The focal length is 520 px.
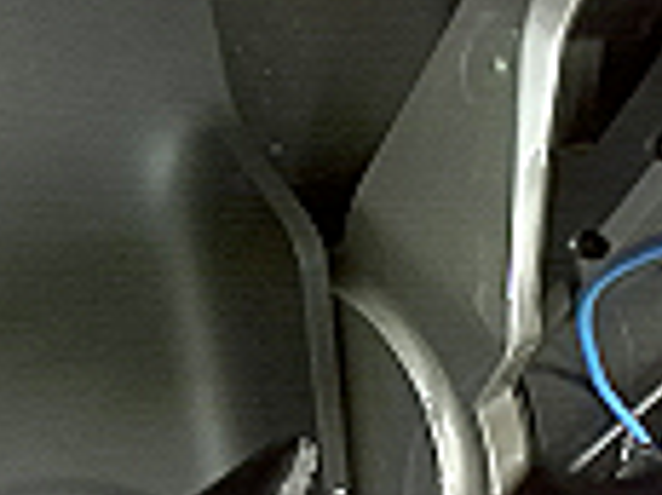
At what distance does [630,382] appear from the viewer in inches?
7.73

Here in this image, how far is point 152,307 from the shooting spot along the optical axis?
18.7 centimetres

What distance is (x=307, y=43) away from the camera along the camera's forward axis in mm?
254

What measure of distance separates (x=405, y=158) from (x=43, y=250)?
11.7 cm

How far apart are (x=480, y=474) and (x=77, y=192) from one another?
0.156 meters

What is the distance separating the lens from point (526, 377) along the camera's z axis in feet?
0.515

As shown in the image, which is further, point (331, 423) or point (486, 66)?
point (331, 423)

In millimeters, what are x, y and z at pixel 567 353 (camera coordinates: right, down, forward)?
(79, 35, 165)

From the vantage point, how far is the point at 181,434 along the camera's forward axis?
0.194 meters

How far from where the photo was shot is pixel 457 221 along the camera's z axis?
0.478 feet

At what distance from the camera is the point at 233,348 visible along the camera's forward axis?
0.628 feet

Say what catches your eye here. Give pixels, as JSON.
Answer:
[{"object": "blue cable", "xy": [590, 336]}]

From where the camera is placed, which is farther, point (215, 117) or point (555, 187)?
point (215, 117)

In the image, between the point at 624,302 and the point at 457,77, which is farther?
the point at 624,302

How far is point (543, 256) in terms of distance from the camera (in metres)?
0.135

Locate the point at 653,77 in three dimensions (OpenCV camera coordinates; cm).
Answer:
(7.5, -4.0, 11.6)

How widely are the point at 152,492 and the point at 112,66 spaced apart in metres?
0.150

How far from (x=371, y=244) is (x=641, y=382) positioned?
5.21 inches
